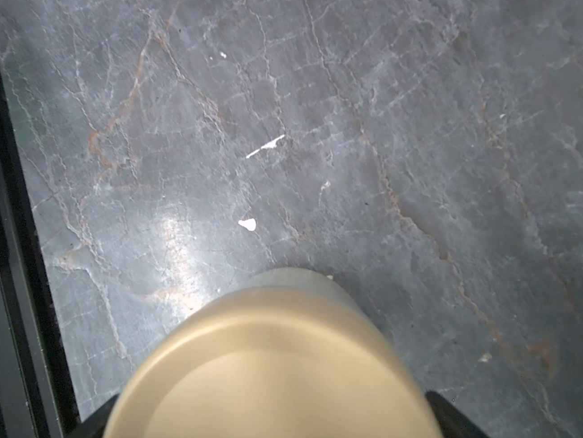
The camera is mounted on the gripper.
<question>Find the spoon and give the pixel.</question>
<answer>not in frame</answer>
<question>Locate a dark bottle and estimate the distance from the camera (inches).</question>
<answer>not in view</answer>
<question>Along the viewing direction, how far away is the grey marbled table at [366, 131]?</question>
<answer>7.1 inches</answer>
